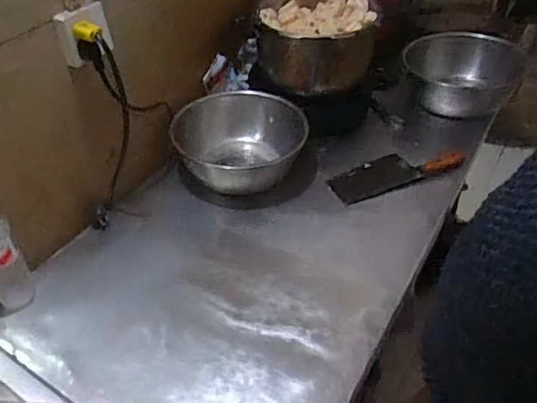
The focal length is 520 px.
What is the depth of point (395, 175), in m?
1.149
